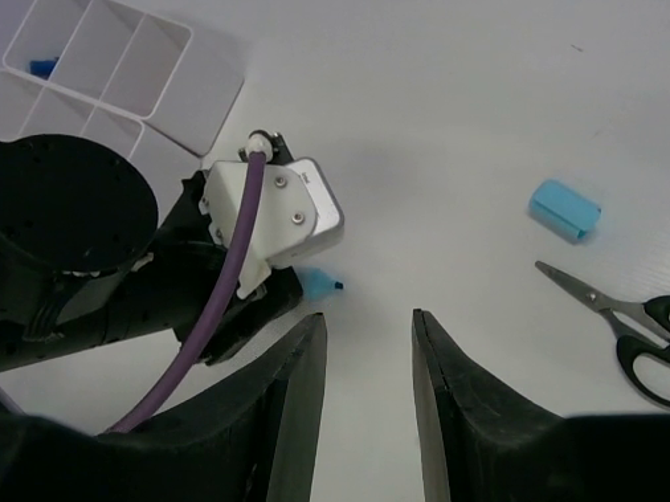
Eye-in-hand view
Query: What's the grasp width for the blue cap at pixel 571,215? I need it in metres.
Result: 0.026 metres
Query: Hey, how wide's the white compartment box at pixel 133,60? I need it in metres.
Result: 0.091 metres
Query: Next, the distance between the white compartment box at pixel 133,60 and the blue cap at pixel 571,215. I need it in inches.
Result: 15.8 inches
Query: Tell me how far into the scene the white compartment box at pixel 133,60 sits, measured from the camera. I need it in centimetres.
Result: 46.7 centimetres
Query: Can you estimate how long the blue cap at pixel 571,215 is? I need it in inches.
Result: 1.6 inches
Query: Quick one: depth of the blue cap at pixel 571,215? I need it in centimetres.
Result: 31.0 centimetres
